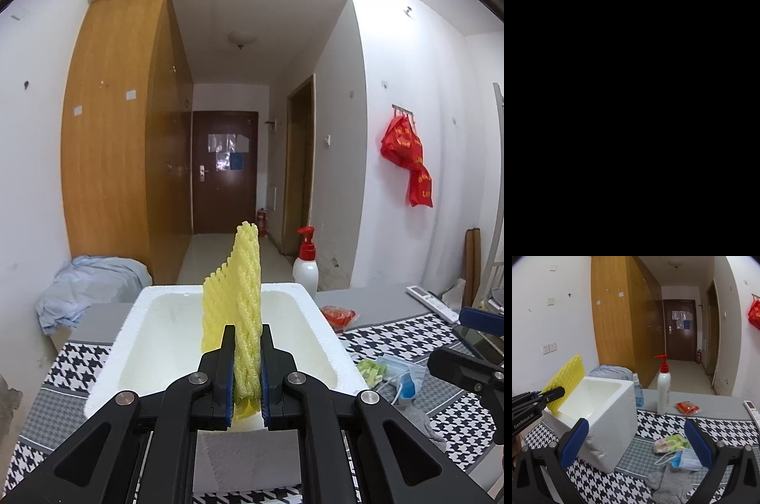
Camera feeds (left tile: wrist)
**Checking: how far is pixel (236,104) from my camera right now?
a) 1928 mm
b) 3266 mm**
b

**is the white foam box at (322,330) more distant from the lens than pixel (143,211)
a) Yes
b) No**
b

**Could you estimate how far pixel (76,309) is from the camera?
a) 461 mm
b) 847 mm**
b

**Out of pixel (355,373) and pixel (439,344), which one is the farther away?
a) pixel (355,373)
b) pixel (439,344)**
b

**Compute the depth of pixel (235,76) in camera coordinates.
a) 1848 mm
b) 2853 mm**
b

